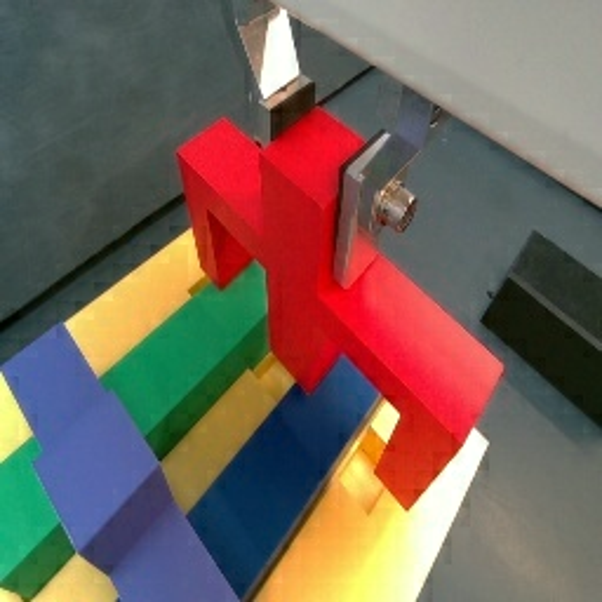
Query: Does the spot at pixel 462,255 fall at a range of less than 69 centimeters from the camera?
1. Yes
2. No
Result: 1.
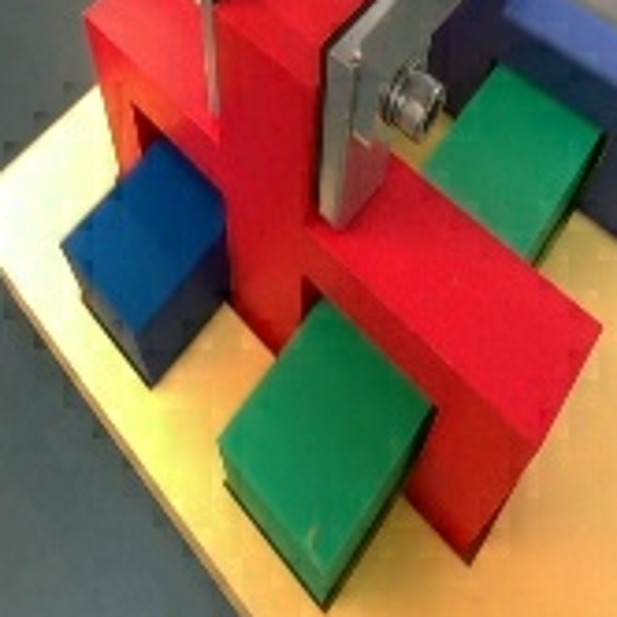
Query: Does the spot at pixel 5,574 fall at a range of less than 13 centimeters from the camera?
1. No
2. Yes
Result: 1.
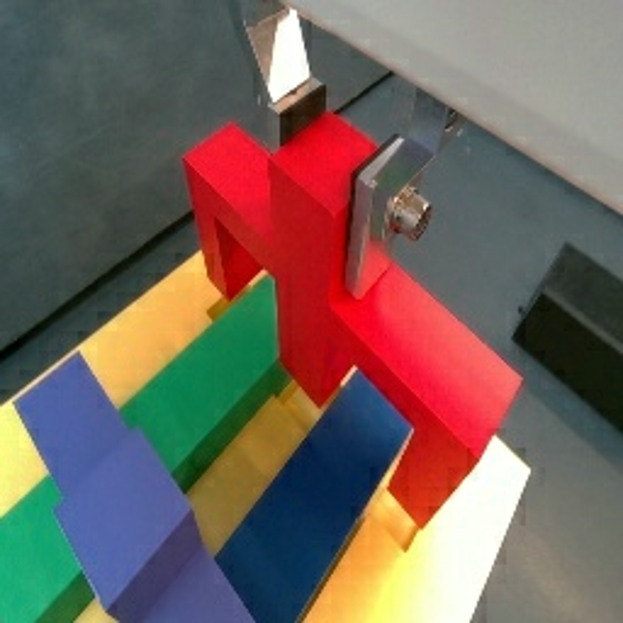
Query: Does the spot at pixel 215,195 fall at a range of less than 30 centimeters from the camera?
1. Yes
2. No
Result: 1.
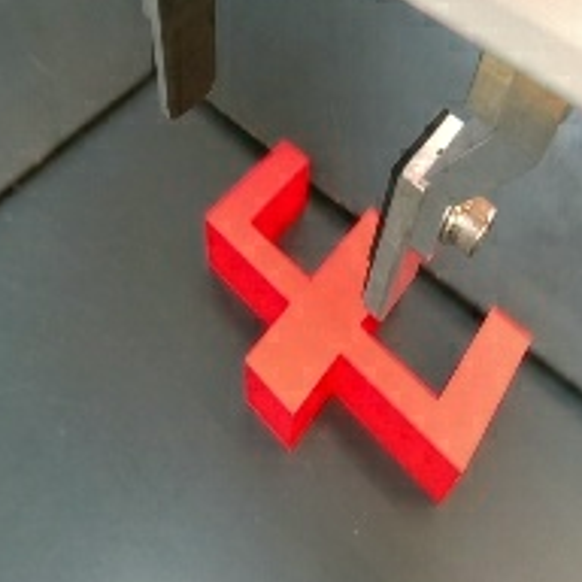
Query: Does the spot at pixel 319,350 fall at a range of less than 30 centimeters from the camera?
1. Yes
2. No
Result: 1.
